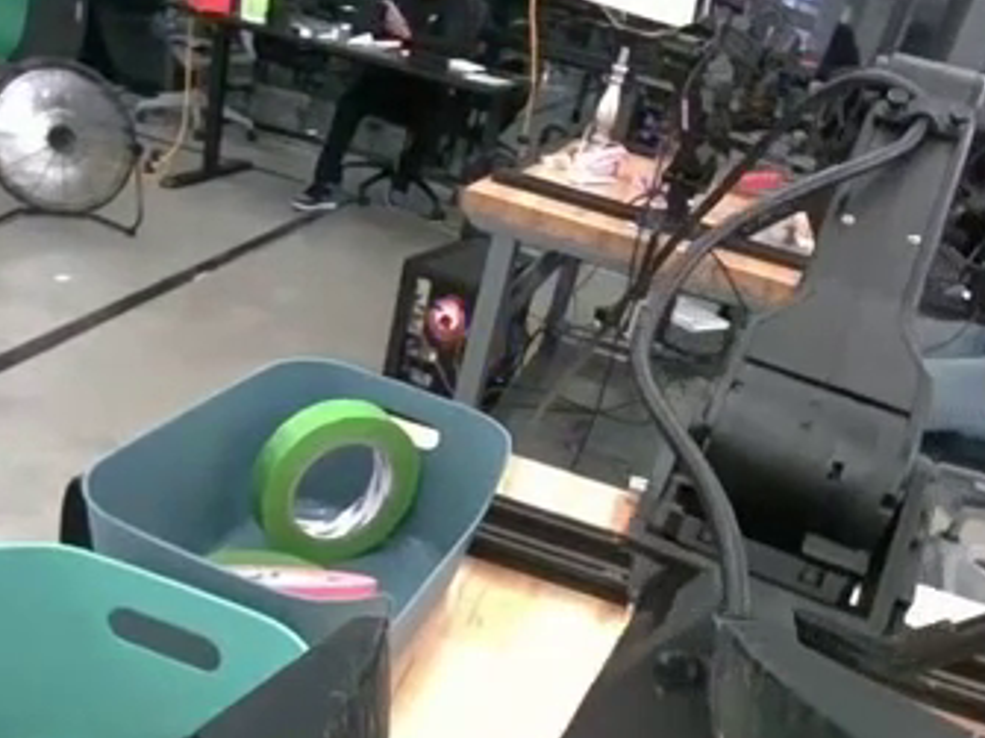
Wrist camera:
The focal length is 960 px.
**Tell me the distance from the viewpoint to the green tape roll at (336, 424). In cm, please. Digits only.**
63.1

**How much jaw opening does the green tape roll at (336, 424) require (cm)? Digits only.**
11.6

